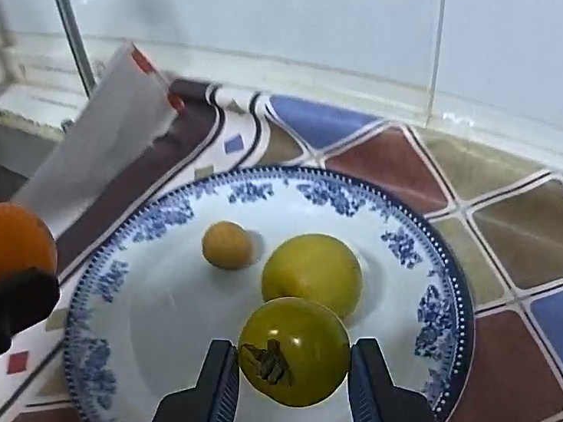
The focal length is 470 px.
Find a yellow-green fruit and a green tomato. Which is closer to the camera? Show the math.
Yellow-green fruit: pixel (311, 275), depth: about 22.1 cm
Green tomato: pixel (296, 361), depth: about 11.7 cm
Compare the depths: 11.7 < 22.1
Closer to the camera: green tomato
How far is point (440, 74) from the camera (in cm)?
28.6
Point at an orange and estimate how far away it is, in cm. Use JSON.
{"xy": [1, 250], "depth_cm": 12.9}
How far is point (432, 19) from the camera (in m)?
0.262
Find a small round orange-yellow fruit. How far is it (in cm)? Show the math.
Location: (227, 245)
Endpoints: (202, 245), (254, 245)
Size in pixels = 254 - 202 = 52 px
Actual size: about 3.0 cm
Depth = focal length * actual size / size in pixels = 470 * 3.0 / 52 = 27.1 cm
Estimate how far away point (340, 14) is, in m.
0.289
